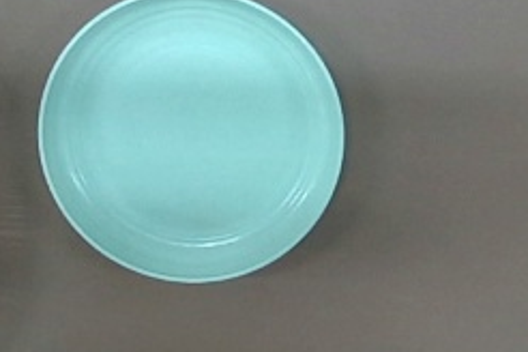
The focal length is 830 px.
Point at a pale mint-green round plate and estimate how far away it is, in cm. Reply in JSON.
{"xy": [189, 112], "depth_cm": 55.9}
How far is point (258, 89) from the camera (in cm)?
55.6
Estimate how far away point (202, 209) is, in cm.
57.2
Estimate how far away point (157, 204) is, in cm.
57.2
